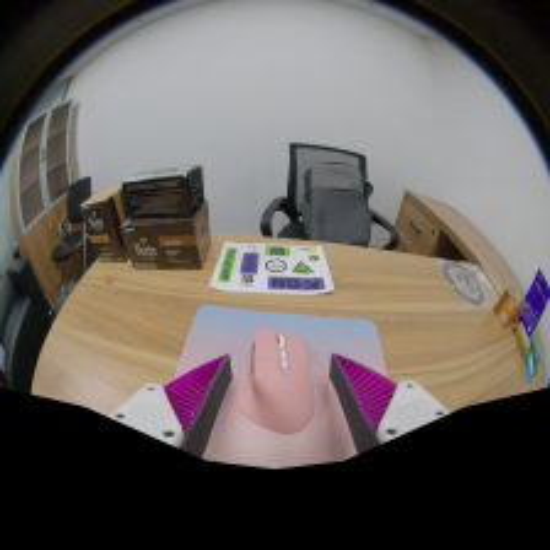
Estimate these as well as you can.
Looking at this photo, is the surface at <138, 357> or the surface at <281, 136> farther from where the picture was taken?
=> surface at <281, 136>
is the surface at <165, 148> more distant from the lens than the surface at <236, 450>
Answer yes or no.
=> yes
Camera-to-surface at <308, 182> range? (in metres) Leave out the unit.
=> 0.94
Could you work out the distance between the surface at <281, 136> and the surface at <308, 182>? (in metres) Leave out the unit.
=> 0.58
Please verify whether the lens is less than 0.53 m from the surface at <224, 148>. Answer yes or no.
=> no
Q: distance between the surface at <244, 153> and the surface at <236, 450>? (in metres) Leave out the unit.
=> 1.54
